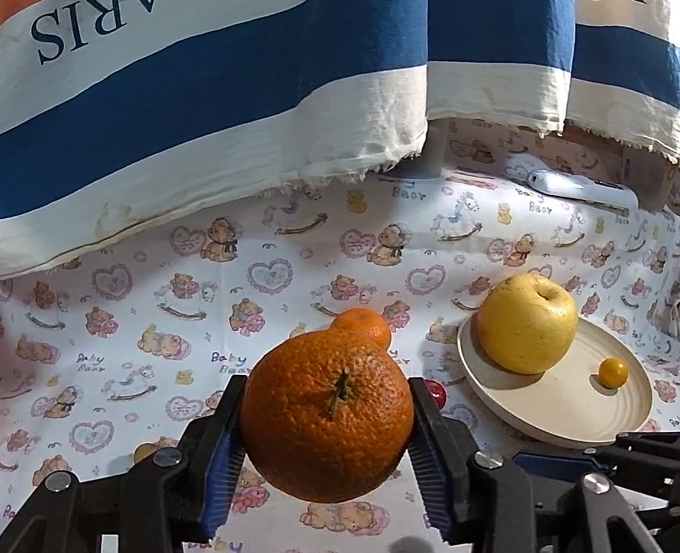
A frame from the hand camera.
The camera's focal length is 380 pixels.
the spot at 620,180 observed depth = 40.5 centimetres
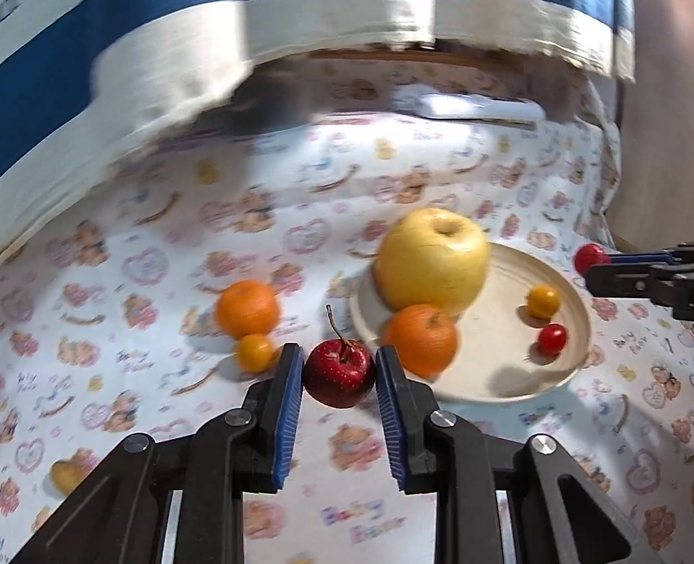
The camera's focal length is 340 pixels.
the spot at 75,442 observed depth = 16.6 centimetres
